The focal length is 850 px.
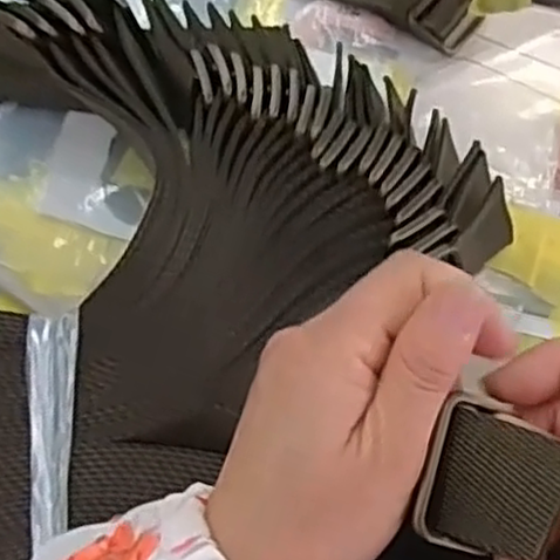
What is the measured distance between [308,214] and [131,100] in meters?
0.092

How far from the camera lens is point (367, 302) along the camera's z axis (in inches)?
9.07

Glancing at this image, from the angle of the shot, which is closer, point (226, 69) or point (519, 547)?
point (519, 547)

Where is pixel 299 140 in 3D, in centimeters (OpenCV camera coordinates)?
(0.9, -5.7, 36.4)

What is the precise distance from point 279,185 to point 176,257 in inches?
2.03

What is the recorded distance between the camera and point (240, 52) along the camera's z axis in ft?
1.267

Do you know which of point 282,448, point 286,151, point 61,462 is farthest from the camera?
point 286,151

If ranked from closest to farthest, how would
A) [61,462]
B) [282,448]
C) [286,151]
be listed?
1. [282,448]
2. [61,462]
3. [286,151]

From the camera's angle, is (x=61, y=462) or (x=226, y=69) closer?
(x=61, y=462)

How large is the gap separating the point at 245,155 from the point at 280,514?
0.598ft

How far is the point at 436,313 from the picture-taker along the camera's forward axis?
227 millimetres

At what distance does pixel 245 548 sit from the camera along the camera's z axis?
0.221 metres

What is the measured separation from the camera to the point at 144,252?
337mm

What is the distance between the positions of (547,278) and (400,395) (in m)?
0.172

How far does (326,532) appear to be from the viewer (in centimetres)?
21.8

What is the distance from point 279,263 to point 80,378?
0.281 feet

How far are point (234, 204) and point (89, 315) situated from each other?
7.2 cm

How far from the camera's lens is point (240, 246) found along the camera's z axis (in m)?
0.342

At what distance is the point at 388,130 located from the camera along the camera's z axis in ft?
1.185

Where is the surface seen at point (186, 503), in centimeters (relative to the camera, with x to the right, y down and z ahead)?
(-2.6, 6.3, 23.9)

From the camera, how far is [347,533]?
8.66 inches

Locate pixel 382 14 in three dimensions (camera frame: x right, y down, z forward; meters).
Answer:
(0.054, -0.134, 0.453)
